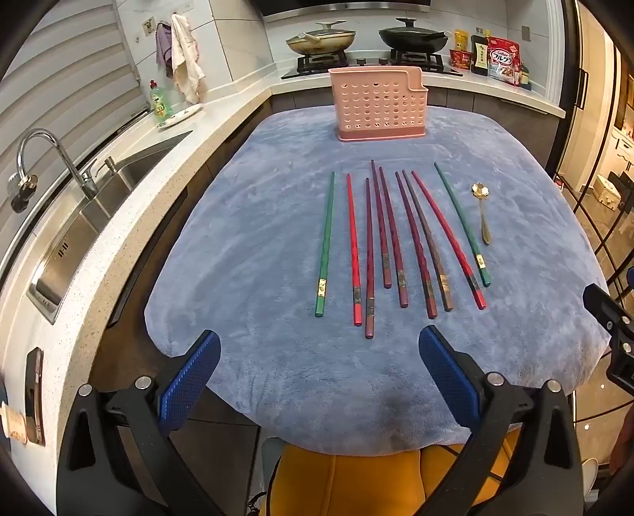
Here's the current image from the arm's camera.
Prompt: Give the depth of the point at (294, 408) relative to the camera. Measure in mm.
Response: Estimated at 182 mm.

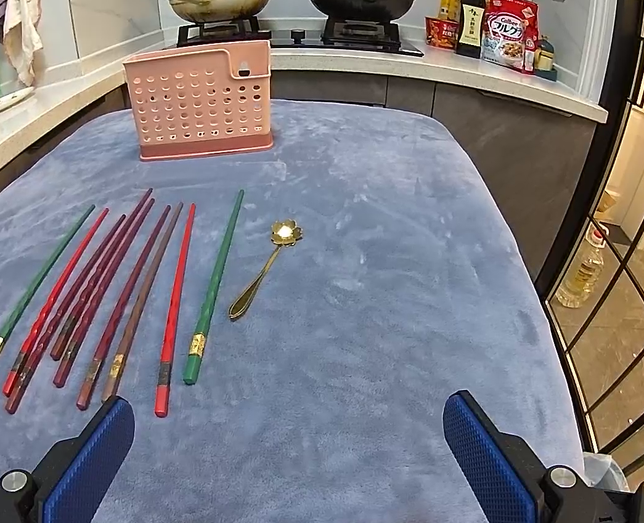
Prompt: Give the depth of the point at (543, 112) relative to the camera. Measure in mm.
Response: Estimated at 843 mm.

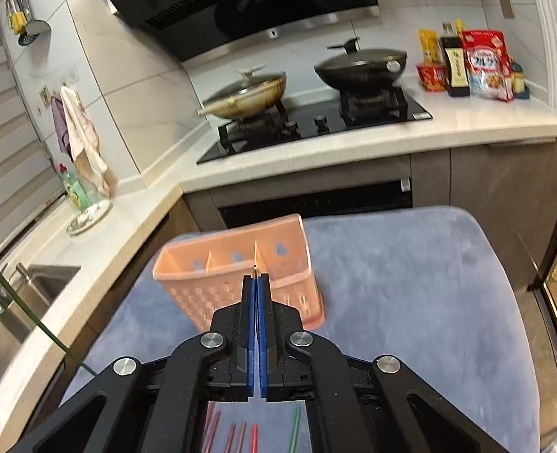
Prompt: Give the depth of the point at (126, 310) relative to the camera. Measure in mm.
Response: Estimated at 482 mm.

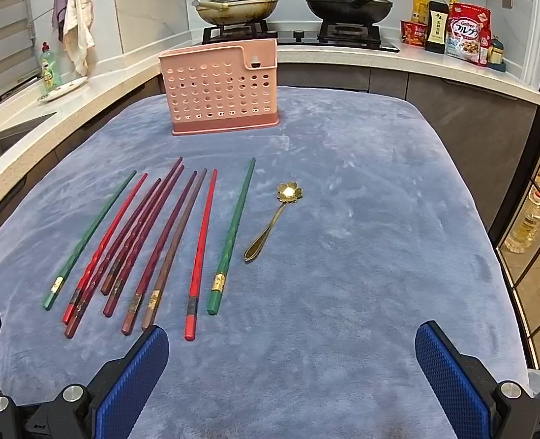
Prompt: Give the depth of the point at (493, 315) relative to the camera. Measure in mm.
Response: Estimated at 212 mm.

